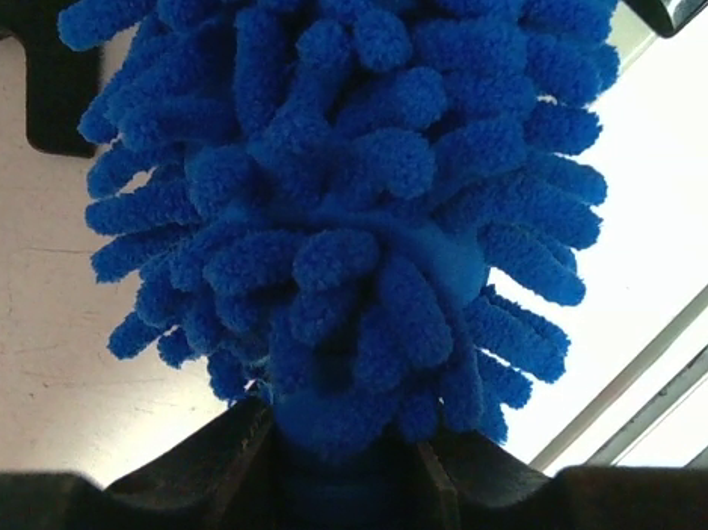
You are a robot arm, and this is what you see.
(1) Give me the range from the camera to the point at (234, 307). Reply in plain English.
Solution: The point at (234, 307) sits about 10 cm away.
(2) What's the camera's distance to the point at (319, 422)? Reply in plain English.
Solution: Close to 10 cm.
(3) Tell me the distance from the viewpoint to the point at (222, 393). Reply in plain English.
Solution: It's roughly 12 cm from the lens.
(4) Tell me the distance from the viewpoint to the point at (154, 8). Reply in plain English.
Solution: Depth: 11 cm.
(5) I'd like the distance from the camera to the point at (430, 222). Reply in plain English.
Solution: About 10 cm.
(6) depth of the point at (284, 334)
Reply in plain English.
Solution: About 10 cm from the camera.
(7) what is distance of the point at (316, 509) to the camera
Reply in plain English.
Solution: Looks like 10 cm.
